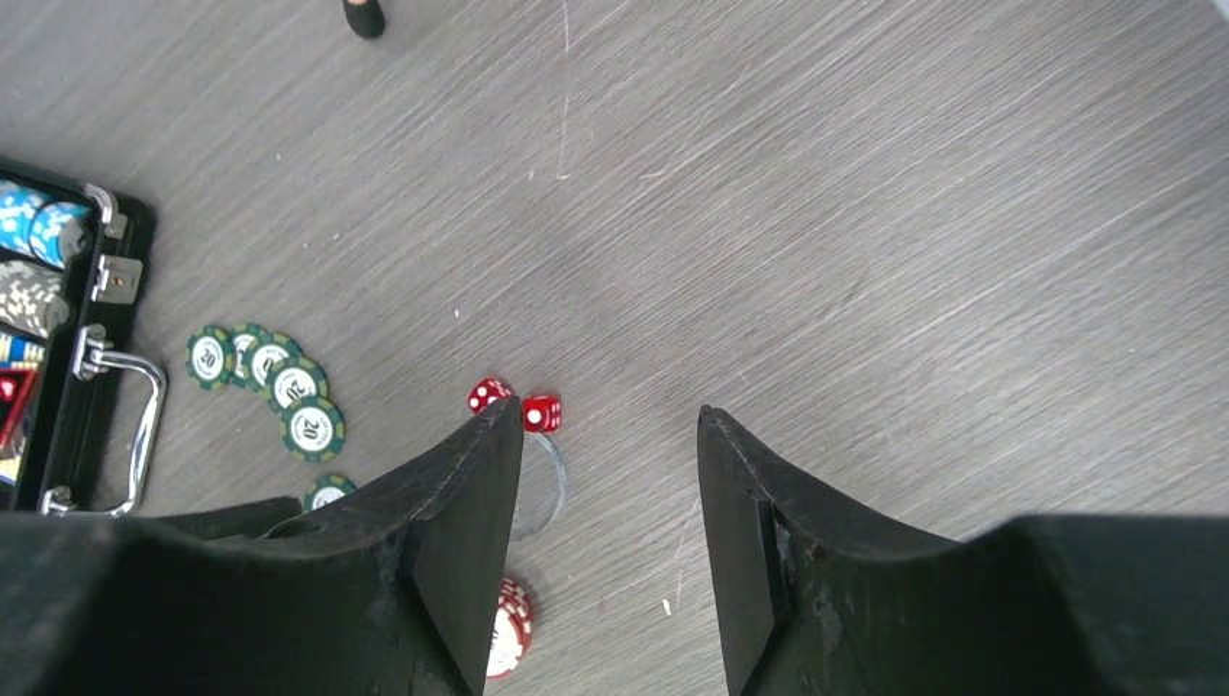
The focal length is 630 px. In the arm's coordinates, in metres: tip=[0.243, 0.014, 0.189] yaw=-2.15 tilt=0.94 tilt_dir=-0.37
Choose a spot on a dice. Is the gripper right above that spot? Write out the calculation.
Dice: at (539, 406)
Going straight down, the gripper lands at: (704, 392)
Error right in the image ~ -0.082 m
Error up in the image ~ -0.008 m
Image right, in the arm's axes = (cos(yaw), sin(yaw)) = (cos(-2.15), sin(-2.15)) = (-0.547, -0.837)
Image up, in the arm's axes = (-sin(yaw), cos(yaw)) = (0.837, -0.547)
Move = error right * image right + error up * image up = -0.082 * (-0.547, -0.837) + (-0.008) * (0.837, -0.547) = (0.038, 0.073) m
Target = tip + move = (0.243, 0.014) + (0.038, 0.073) = (0.281, 0.087) m
Distance to move = sqrt(0.038**2 + 0.073**2) = 0.082 m
Lined up (within 0.02 m)? 0.082 >= 0.02, so no
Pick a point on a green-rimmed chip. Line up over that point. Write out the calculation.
Green-rimmed chip: at (313, 424)
Going straight down, the gripper lands at: (704, 392)
Error right in the image ~ -0.228 m
Error up in the image ~ -0.022 m
Image right, in the arm's axes = (cos(yaw), sin(yaw)) = (cos(-2.15), sin(-2.15)) = (-0.547, -0.837)
Image up, in the arm's axes = (-sin(yaw), cos(yaw)) = (0.837, -0.547)
Move = error right * image right + error up * image up = -0.228 * (-0.547, -0.837) + (-0.022) * (0.837, -0.547) = (0.106, 0.203) m
Target = tip + move = (0.243, 0.014) + (0.106, 0.203) = (0.349, 0.217) m
Distance to move = sqrt(0.106**2 + 0.203**2) = 0.229 m
Lined up already (within 0.02 m)? 0.229 >= 0.02, so no
